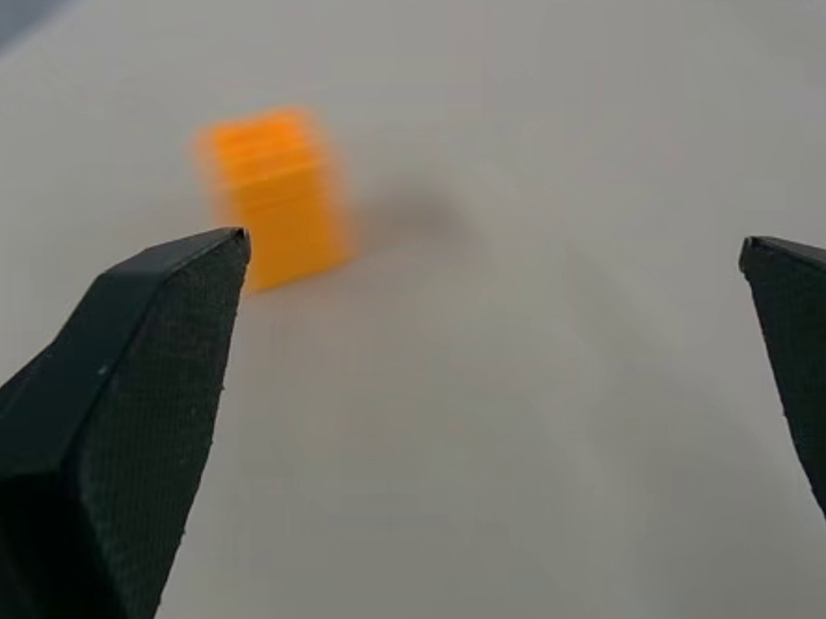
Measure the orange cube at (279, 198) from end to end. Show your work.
True size ≈ 4.6 cm
Edges: (253, 118), (306, 277)
Apparent size = sqrt((306 - 253)^2 + (277 - 118)^2) = 168 px
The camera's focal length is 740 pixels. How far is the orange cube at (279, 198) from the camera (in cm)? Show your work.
Depth = focal length * true size / apparent size = 740 * 4.6 / 168 = 20.3 cm
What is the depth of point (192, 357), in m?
0.079
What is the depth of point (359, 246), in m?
0.210
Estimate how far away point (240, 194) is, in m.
0.183
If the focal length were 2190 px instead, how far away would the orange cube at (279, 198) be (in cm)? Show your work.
Depth = focal length * true size / apparent size = 2190 * 4.6 / 168 = 60.0 cm
